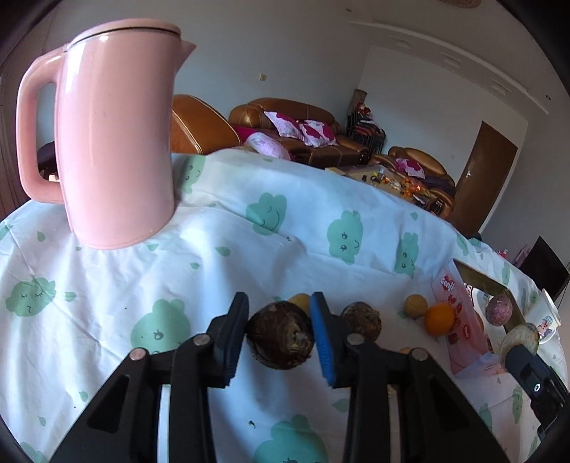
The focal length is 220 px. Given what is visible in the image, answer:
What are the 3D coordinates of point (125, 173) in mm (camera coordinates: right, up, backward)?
(-137, 63, -153)

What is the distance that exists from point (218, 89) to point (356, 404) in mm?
2606

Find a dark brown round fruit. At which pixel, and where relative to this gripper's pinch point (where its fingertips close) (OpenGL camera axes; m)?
[280, 335], offset (0.001, -0.010, 0.031)

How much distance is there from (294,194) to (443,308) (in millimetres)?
214

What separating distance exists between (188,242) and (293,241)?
11.1 centimetres

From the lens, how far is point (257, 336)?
0.103m

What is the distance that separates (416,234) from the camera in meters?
0.253

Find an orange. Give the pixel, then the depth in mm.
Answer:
(440, 318), 167 mm

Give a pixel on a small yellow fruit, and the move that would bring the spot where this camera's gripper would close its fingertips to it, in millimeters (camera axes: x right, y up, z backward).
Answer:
(416, 305), offset (142, -29, -55)

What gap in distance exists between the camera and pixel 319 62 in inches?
97.53

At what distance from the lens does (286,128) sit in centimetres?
205.8

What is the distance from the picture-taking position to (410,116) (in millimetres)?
3088

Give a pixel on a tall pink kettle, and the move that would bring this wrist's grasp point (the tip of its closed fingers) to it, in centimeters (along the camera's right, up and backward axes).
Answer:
(117, 135), offset (-13.3, 12.5, 0.3)

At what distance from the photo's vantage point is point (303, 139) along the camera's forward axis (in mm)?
2223

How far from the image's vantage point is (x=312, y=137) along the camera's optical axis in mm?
2380

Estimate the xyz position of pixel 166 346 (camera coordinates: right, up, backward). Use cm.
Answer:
(-7.4, -6.9, -12.0)

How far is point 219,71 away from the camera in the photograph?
1723 mm

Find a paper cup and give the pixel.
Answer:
(546, 317)

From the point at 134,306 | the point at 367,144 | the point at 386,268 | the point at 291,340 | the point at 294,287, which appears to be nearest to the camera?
the point at 291,340

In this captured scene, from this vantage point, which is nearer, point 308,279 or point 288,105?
point 308,279

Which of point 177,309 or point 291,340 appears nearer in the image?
point 291,340

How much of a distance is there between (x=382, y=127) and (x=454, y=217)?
2306mm
